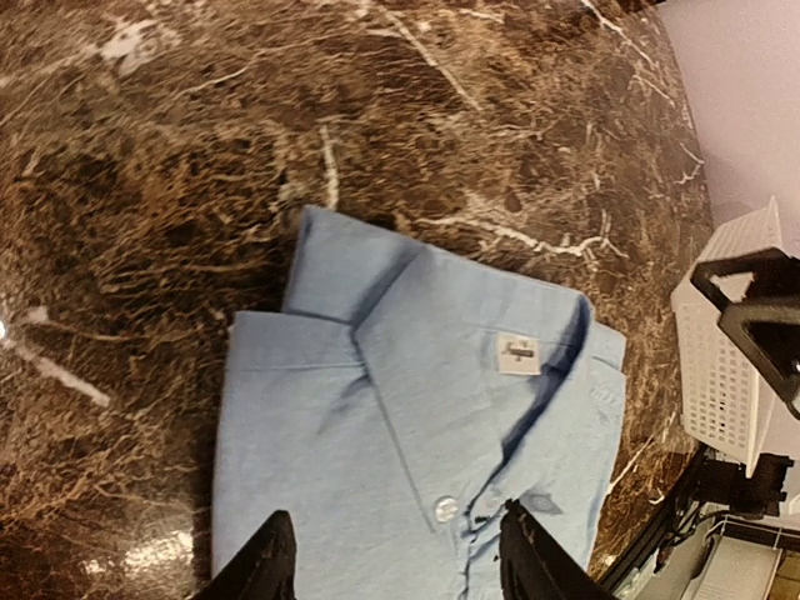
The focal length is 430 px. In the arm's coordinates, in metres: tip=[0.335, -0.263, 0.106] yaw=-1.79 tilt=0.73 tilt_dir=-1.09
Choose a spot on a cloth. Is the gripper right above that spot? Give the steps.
Cloth: at (373, 421)
Spot straight below the gripper: (298, 458)
Gap right in the picture: about 0.031 m
Gap up in the picture: about 0.010 m
Picture right, in the arm's axes = (cos(yaw), sin(yaw)) = (cos(-1.79), sin(-1.79)) = (-0.217, -0.976)
Picture up, in the arm's axes = (-sin(yaw), cos(yaw)) = (0.976, -0.217)
Move = gap right * picture right + gap up * picture up = 0.031 * (-0.217, -0.976) + 0.010 * (0.976, -0.217) = (0.003, -0.032) m
New position = tip + move = (0.335, -0.263) + (0.003, -0.032) = (0.338, -0.295) m
Distance to move = sqrt(0.003^2 + (-0.032)^2) = 0.032 m
Lined up (within 0.02 m)? 0.032 >= 0.02, so no
